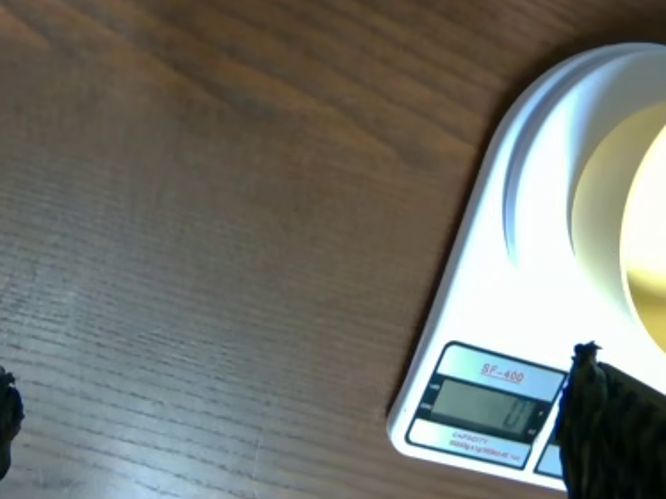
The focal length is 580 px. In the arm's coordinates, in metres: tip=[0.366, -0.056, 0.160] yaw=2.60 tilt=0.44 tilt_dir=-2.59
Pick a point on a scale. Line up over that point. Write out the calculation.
Scale: pixel (515, 309)
Spot straight below the gripper: (210, 241)
Offset right in the image ≈ 0.137 m
Offset up in the image ≈ -0.031 m
Image right, in the arm's axes = (cos(yaw), sin(yaw)) = (cos(2.60), sin(2.60)) = (-0.857, 0.516)
Image up, in the arm's axes = (-sin(yaw), cos(yaw)) = (-0.516, -0.857)
Move = offset right × image right + offset up × image up = 0.137 × (-0.857, 0.516) + (-0.031) × (-0.516, -0.857) = (-0.101, 0.097) m
New position = tip + move = (0.366, -0.056) + (-0.101, 0.097) = (0.265, 0.041) m
Length of the move = √((-0.101)² + 0.097²) = 0.140 m
Lined up to begin with (within 0.02 m)? 0.140 ≥ 0.02, so no
